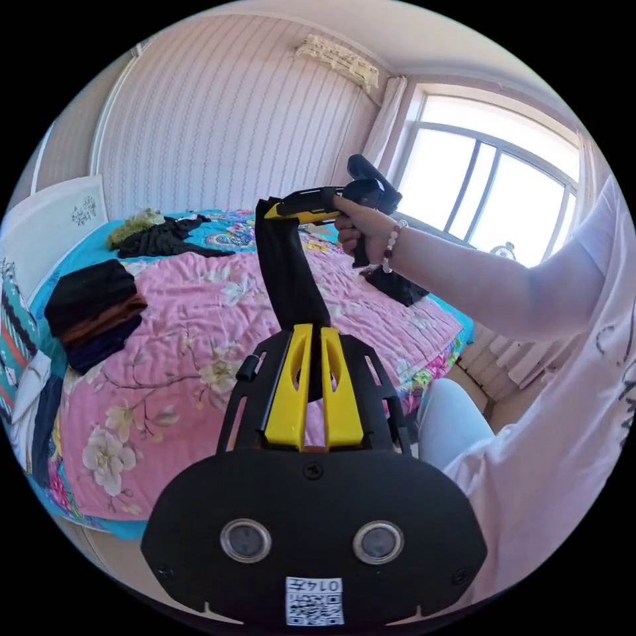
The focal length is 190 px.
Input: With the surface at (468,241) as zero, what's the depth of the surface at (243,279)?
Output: -74.3 centimeters.
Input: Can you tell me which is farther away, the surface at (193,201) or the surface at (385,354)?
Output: The surface at (193,201).
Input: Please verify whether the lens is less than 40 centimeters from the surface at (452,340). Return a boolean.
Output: False
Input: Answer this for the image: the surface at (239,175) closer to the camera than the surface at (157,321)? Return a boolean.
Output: False
